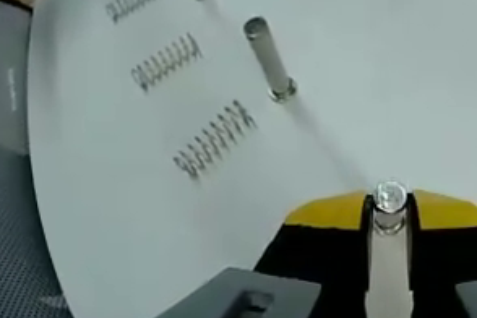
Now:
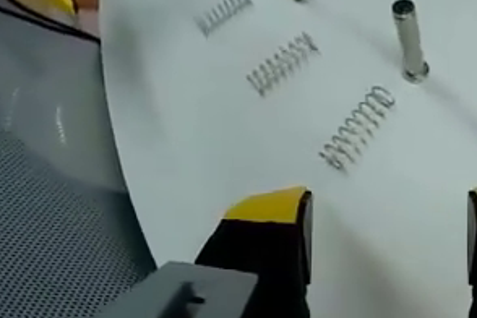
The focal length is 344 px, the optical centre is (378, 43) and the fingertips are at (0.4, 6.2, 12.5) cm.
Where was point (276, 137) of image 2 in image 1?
[145, 135]
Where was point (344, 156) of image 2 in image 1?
[196, 164]
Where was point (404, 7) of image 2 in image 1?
[256, 26]
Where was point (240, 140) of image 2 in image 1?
[116, 133]
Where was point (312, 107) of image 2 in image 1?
[178, 111]
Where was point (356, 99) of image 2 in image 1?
[216, 111]
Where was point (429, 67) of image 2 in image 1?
[296, 87]
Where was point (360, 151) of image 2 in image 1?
[212, 162]
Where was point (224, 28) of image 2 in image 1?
[132, 16]
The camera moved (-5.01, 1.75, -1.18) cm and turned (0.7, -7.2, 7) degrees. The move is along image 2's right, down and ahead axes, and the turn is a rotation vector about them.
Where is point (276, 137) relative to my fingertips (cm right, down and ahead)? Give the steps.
In image 1: (145, 135)
Lens distortion: too large to triangulate
Depth by eye ≈ 19.8 cm
Right of the camera ≈ -6.2 cm
Down from the camera ≈ 5.7 cm
Offset = (right, down, depth) − fingertips = (-6.2, 5.7, 19.8) − (0.4, 6.2, 12.5) = (-6.6, -0.5, 7.3) cm
If I closed now, would that point be between the fingertips? no
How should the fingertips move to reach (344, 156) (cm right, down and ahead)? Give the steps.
In image 1: (196, 164)
Lens distortion: too large to triangulate
Depth by eye ≈ 18.3 cm
Right of the camera ≈ -1.9 cm
Down from the camera ≈ 6.3 cm
Offset = (right, down, depth) − fingertips = (-1.9, 6.3, 18.3) − (0.4, 6.2, 12.5) = (-2.3, 0.1, 5.8) cm
If I closed now, would that point be between the fingertips? no
